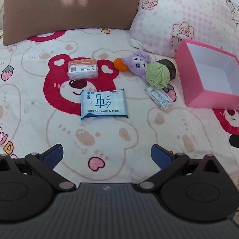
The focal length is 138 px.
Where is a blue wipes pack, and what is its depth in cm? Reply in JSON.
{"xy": [104, 103], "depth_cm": 35.8}
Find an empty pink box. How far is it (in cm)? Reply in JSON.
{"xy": [214, 99], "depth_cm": 31.5}
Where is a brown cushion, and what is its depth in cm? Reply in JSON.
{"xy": [67, 18], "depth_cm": 44.3}
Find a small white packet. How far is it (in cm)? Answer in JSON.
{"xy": [159, 97], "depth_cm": 36.7}
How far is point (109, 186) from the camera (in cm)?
6.1
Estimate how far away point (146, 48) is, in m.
0.45
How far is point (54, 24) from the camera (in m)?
0.46
